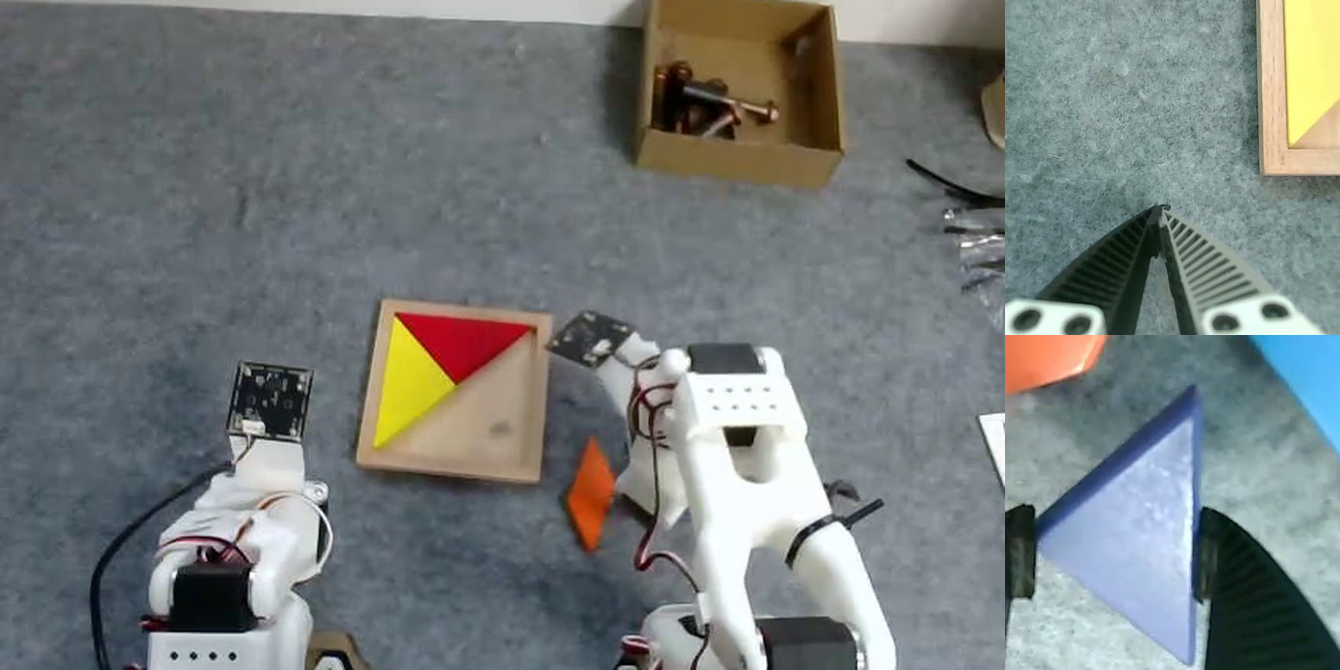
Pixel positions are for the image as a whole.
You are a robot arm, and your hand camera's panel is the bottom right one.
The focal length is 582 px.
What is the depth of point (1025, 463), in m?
0.141
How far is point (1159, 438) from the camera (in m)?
0.104
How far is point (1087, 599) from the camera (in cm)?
16.1
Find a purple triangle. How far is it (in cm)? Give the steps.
Position in the image: (1133, 522)
Edge pixels: (1037, 533), (1200, 524)
Size in the image = √((1200 − 1037)² + (533 − 524)²) = 163 px
Physical size ≈ 3.2 cm
Depth = focal length × physical size / size in the image = 582 × 3.2 / 163 = 11.4 cm
